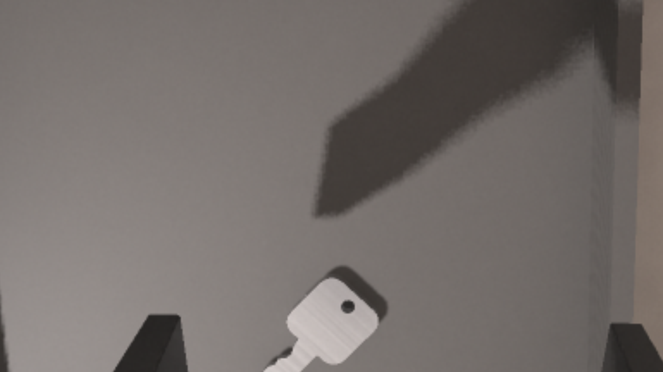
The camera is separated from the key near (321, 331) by 20 centimeters.
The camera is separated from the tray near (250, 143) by 20 centimeters.
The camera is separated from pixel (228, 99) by 19 centimeters.
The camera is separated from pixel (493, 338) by 20 centimeters.
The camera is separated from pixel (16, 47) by 19 centimeters.
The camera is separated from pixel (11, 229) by 21 centimeters.
